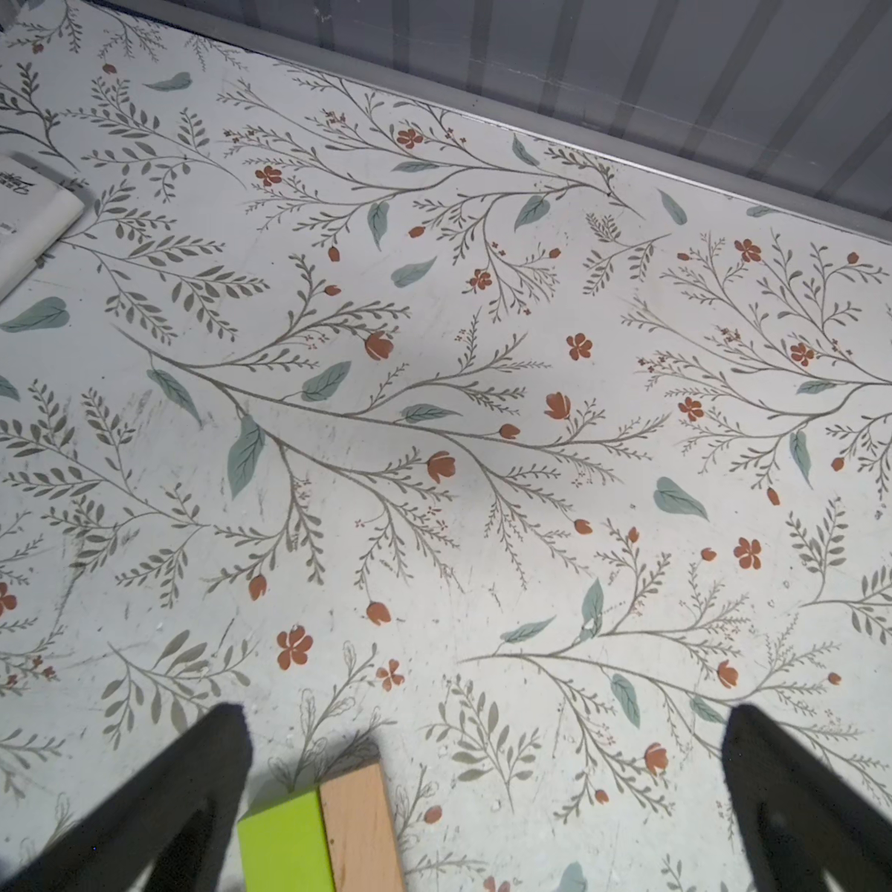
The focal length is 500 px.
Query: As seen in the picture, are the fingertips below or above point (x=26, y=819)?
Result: above
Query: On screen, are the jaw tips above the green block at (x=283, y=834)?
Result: yes
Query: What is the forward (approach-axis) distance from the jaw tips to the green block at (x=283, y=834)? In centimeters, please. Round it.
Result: 5
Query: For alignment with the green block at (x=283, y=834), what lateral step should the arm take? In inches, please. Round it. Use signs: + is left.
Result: 3
